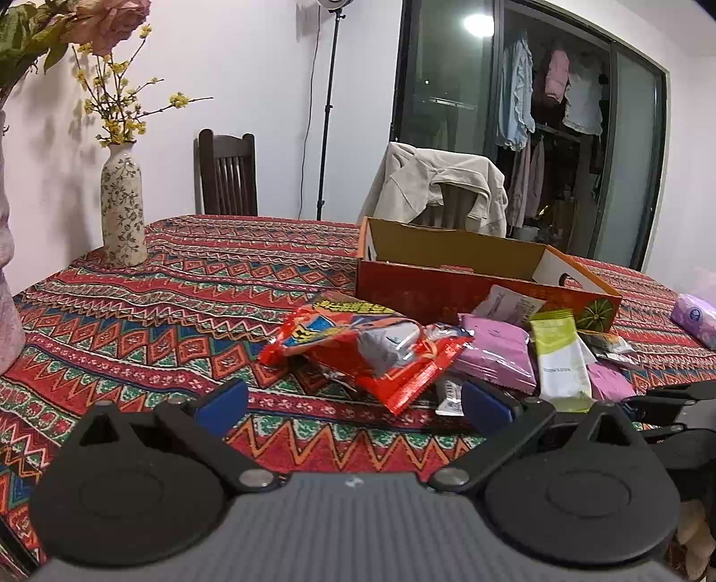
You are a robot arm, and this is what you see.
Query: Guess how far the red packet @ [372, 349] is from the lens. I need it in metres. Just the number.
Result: 0.229
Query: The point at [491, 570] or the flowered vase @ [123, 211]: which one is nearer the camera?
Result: point at [491, 570]
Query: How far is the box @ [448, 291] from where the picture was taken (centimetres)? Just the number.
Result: 32.0
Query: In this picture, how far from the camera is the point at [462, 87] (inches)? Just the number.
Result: 71.4
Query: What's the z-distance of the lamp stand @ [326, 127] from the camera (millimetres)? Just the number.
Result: 1714
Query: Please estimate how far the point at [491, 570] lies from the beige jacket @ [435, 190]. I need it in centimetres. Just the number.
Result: 132.3
